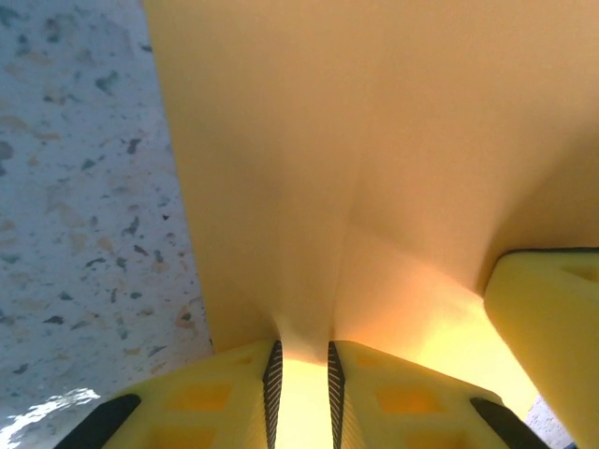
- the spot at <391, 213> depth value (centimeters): 8.8
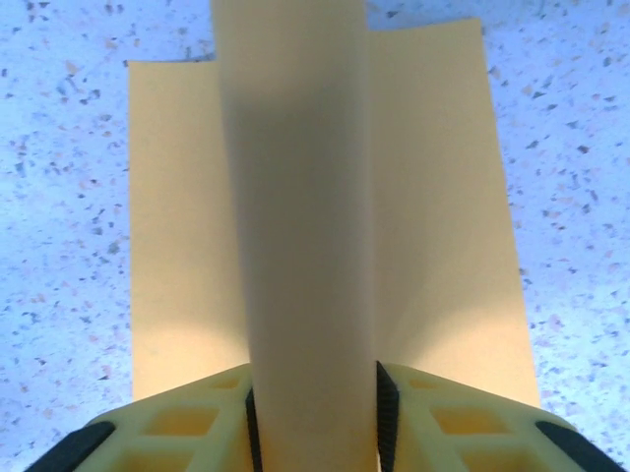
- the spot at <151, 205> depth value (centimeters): 11.5
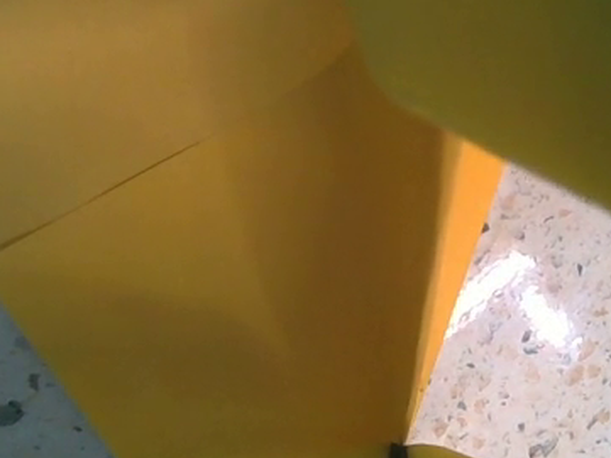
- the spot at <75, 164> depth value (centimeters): 9.6
